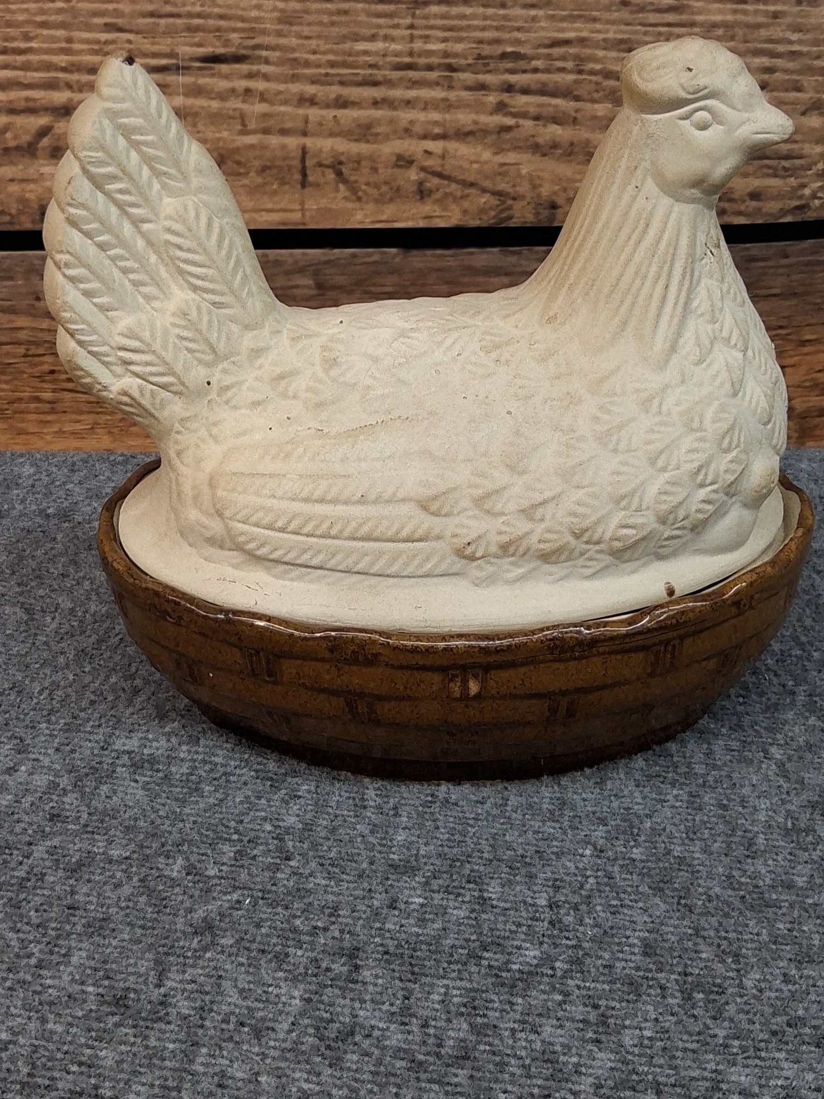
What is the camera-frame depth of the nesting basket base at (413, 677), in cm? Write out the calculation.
Edges: (98, 554), (798, 580)
Actual size across the line of sight ≈ 22.3 cm
Size in pixels = sqrt((798 - 98)^2 + (580 - 554)^2) = 700 px
Focal length ≈ 1250 px
Distance from the camera = focal length * actual size / size in pixels = 1250 * 22.3 / 700 = 39.8 cm
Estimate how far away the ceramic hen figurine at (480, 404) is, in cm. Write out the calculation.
Edges: (60, 340), (774, 345)
Actual size across the line of sight ≈ 20.2 cm
Size in pixels = sqrt((774 - 60)^2 + (345 - 340)^2) = 714 px
Distance from the camera = focal length * actual size / size in pixels = 1250 * 20.2 / 714 = 35.4 cm
